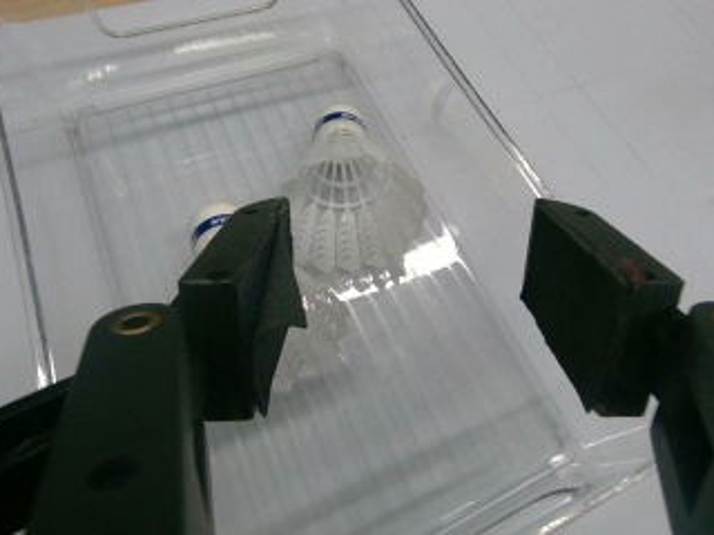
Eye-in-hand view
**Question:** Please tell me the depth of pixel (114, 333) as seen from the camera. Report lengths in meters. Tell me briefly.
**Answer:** 0.076 m.

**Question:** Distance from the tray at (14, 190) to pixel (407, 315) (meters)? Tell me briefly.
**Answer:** Around 0.183 m.

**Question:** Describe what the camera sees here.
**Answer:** Two black gripper fingers reach in over a clear plastic tray on a pale surface. Inside the tray are two white shuttlecocks with blue bands, one of them partly hidden behind the left finger.

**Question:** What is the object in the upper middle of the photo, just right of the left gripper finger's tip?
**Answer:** It is a white shuttlecock with a blue band near its rounded tip.

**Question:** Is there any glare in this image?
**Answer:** Yes, bright light reflects off the clear plastic, most noticeably just right of the centre.

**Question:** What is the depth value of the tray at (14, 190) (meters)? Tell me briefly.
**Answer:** About 0.223 m from the camera.

